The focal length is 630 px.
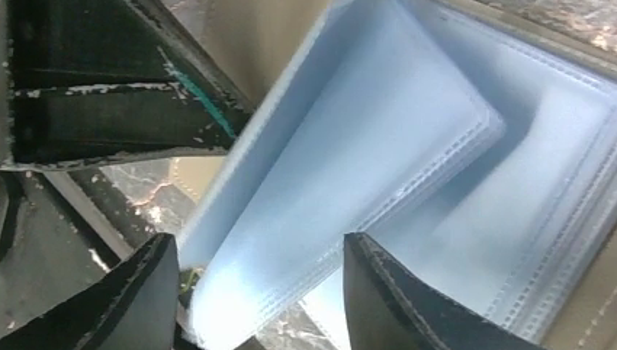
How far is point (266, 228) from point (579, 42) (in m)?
0.089

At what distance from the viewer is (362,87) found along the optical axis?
158 millimetres

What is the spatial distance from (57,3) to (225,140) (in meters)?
0.066

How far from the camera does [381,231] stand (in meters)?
0.154

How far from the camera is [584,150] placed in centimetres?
14.7

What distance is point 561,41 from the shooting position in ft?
0.507

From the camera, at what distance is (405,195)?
146 mm

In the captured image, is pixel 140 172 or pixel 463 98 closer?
pixel 463 98

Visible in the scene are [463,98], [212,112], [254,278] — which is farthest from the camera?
[212,112]

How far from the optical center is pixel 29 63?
16.6 centimetres

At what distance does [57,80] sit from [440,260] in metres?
0.114

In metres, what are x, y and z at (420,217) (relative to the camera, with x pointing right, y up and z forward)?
(0.028, -0.011, 0.160)

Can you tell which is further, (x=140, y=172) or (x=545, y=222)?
(x=140, y=172)

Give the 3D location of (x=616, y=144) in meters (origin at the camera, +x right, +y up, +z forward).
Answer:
(0.069, 0.007, 0.145)

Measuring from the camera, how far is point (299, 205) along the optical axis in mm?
161

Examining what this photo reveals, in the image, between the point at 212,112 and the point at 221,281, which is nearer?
the point at 221,281

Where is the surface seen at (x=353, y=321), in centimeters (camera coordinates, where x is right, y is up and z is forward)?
(0.9, -3.2, 13.6)

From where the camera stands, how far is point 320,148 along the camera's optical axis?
161mm

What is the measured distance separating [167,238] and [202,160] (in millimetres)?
105

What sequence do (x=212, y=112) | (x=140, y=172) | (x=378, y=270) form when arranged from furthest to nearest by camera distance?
(x=140, y=172) → (x=212, y=112) → (x=378, y=270)

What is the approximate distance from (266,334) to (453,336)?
14.3cm

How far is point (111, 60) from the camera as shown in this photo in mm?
177

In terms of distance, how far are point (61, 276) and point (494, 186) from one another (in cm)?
23.1
